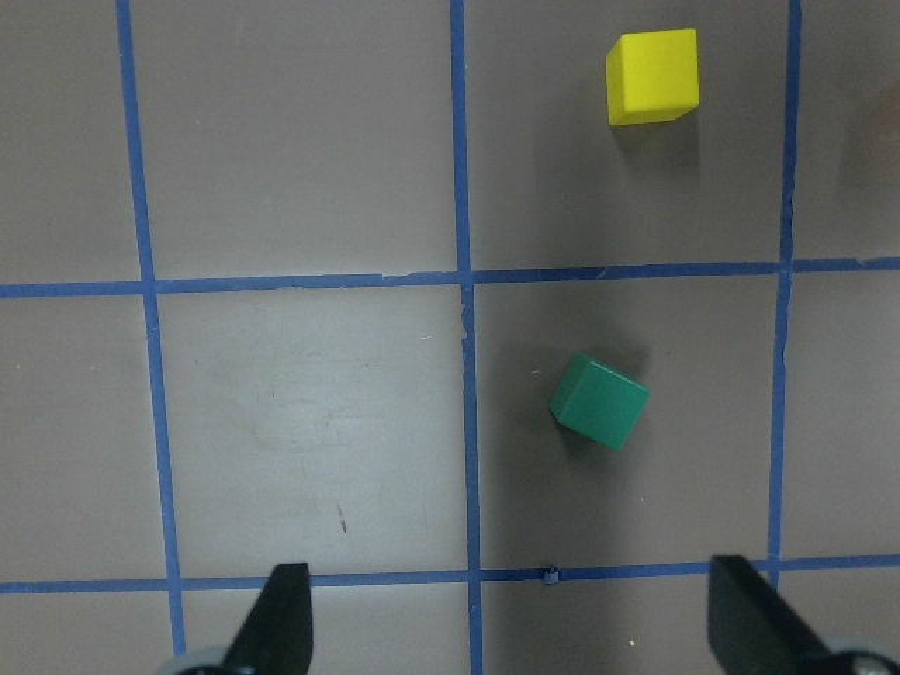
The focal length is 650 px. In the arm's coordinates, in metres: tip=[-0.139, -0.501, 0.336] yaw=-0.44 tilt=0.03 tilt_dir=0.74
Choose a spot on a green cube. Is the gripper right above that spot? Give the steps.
Green cube: pixel (595, 401)
Going straight down, the gripper lands at: (468, 377)
Gap right in the picture ≈ 0.087 m
Gap up in the picture ≈ -0.011 m
Picture right, in the arm's axes = (cos(yaw), sin(yaw)) = (cos(-0.44), sin(-0.44)) = (0.905, -0.426)
Picture up, in the arm's axes = (-sin(yaw), cos(yaw)) = (0.426, 0.905)
Move = gap right × picture right + gap up × picture up = 0.087 × (0.905, -0.426) + (-0.011) × (0.426, 0.905) = (0.074, -0.047) m
New position = tip + move = (-0.139, -0.501) + (0.074, -0.047) = (-0.065, -0.548) m
Distance to move = √(0.074² + (-0.047)²) = 0.088 m
Lined up (within 0.02 m)? 0.088 ≥ 0.02, so no
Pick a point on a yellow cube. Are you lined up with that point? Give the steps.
Yellow cube: pixel (651, 66)
Going straight down, the gripper lands at: (468, 377)
Gap right in the picture ≈ 0.123 m
Gap up in the picture ≈ 0.211 m
Picture right, in the arm's axes = (cos(yaw), sin(yaw)) = (cos(-0.44), sin(-0.44)) = (0.905, -0.426)
Picture up, in the arm's axes = (-sin(yaw), cos(yaw)) = (0.426, 0.905)
Move = gap right × picture right + gap up × picture up = 0.123 × (0.905, -0.426) + 0.211 × (0.426, 0.905) = (0.201, 0.139) m
New position = tip + move = (-0.139, -0.501) + (0.201, 0.139) = (0.062, -0.362) m
Distance to move = √(0.201² + 0.139²) = 0.244 m
Lined up (within 0.02 m)? 0.244 ≥ 0.02, so no
